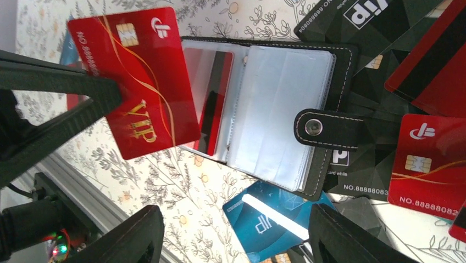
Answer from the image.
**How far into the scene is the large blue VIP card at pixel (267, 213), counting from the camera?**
Roughly 0.183 metres.

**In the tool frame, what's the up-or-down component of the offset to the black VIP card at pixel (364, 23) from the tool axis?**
Up by 0.071 metres.

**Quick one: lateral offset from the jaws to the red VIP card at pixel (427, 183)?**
Right by 0.103 metres.

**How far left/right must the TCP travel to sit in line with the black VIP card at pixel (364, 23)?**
Right by 0.075 metres.

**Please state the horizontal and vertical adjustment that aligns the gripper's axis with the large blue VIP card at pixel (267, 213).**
Right by 0.023 metres, then down by 0.063 metres.

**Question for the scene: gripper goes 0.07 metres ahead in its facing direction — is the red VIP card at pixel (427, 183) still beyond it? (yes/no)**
No.

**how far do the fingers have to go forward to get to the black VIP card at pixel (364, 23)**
Roughly 0.088 metres.

